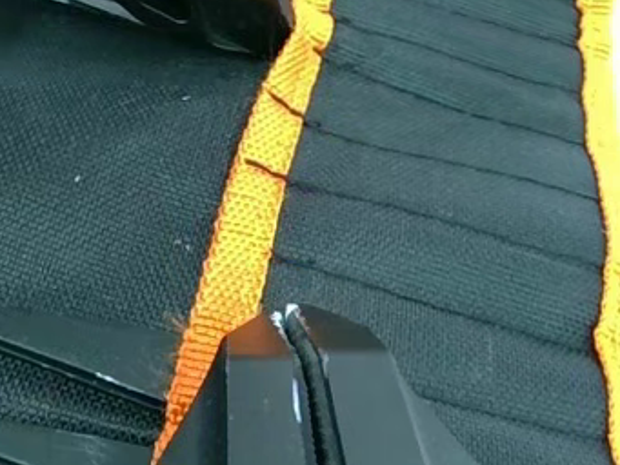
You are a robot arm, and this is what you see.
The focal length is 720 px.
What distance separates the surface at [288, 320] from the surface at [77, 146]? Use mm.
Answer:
56 mm
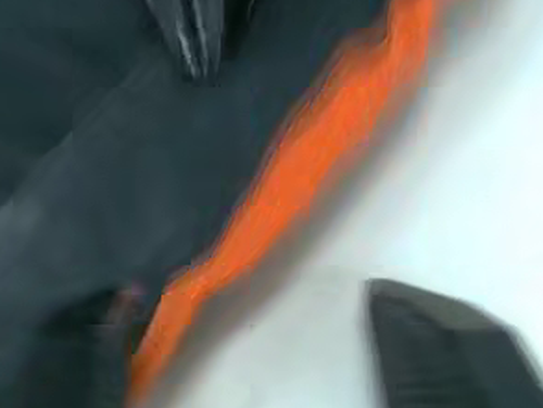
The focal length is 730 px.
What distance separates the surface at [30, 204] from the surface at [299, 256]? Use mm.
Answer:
43 mm
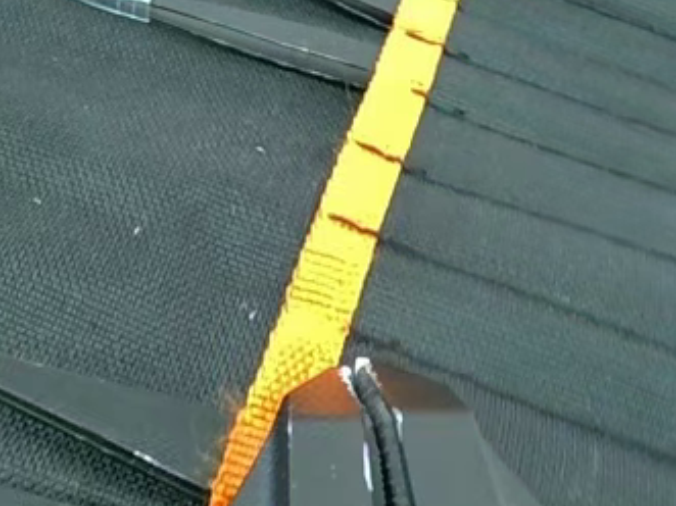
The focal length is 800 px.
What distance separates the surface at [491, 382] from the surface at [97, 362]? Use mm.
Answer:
56 mm
